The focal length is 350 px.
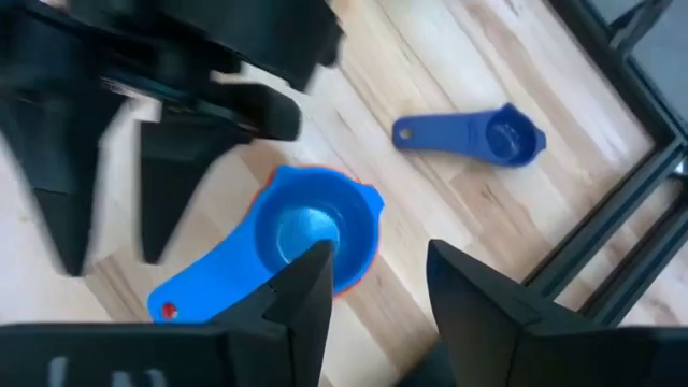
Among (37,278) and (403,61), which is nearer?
(37,278)

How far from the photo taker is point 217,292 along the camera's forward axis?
18.8 centimetres

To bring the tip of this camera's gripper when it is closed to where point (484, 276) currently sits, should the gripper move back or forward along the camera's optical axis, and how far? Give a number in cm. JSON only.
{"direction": "back", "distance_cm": 3.1}

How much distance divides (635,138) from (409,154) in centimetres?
26.7

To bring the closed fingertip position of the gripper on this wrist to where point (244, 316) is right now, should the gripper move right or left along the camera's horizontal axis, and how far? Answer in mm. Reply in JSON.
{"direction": "left", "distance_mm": 29}

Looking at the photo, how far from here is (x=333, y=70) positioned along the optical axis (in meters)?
0.296

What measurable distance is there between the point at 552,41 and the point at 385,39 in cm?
19.0

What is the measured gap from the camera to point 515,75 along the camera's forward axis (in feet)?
1.129

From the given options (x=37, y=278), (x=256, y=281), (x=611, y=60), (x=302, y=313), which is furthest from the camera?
(x=611, y=60)

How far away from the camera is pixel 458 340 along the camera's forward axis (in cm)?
8.1

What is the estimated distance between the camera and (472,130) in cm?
29.5

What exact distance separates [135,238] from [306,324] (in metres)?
0.217

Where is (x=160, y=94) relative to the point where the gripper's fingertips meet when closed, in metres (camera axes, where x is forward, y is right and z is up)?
(0.027, -0.085, 0.058)

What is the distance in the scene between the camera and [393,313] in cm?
27.3

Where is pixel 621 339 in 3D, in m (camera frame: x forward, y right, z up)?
(0.038, 0.031, -0.016)

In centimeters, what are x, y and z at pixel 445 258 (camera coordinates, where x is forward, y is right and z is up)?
(8.9, 2.5, -1.6)

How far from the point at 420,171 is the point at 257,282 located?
0.561 feet

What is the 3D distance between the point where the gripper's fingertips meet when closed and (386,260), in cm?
17.4

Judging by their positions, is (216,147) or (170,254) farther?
(170,254)

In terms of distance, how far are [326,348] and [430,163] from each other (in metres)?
0.173

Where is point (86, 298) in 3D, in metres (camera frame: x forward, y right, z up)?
(0.223, -0.170, -0.067)

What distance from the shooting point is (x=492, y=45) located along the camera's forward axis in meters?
0.343

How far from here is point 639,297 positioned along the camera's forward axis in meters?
0.299

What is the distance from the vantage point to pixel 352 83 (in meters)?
0.298

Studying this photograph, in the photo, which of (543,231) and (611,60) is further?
(611,60)

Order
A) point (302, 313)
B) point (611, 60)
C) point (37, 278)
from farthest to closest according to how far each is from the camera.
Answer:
point (611, 60) → point (37, 278) → point (302, 313)

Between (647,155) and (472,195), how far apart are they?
0.223 metres
